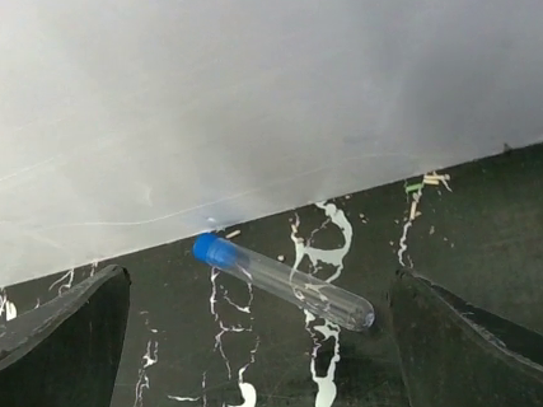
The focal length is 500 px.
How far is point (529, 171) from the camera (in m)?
0.171
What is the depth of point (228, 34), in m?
0.116
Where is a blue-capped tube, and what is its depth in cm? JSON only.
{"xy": [324, 300], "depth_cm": 18.6}
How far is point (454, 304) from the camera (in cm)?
11.0
